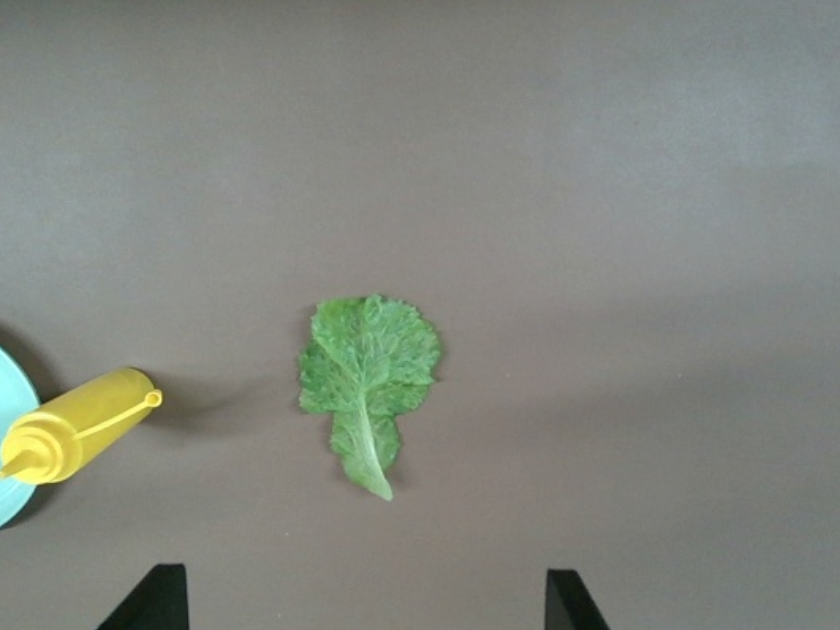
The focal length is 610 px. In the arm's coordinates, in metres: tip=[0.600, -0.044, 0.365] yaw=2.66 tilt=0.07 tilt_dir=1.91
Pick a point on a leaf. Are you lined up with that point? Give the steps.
Leaf: pixel (367, 361)
Where the gripper would land: (371, 362)
Offset right in the picture ≈ -0.004 m
Offset up in the picture ≈ 0.001 m
Picture right, in the arm's axes = (cos(yaw), sin(yaw)) = (cos(2.66), sin(2.66)) = (-0.886, 0.463)
Picture up, in the arm's axes = (-sin(yaw), cos(yaw)) = (-0.463, -0.886)
Move = offset right × picture right + offset up × picture up = -0.004 × (-0.886, 0.463) + 0.001 × (-0.463, -0.886) = (0.003, -0.003) m
New position = tip + move = (0.600, -0.044) + (0.003, -0.003) = (0.603, -0.047) m
Distance to move = √(0.003² + (-0.003)²) = 0.004 m
Lined up (within 0.02 m)? 0.004 < 0.02, so yes
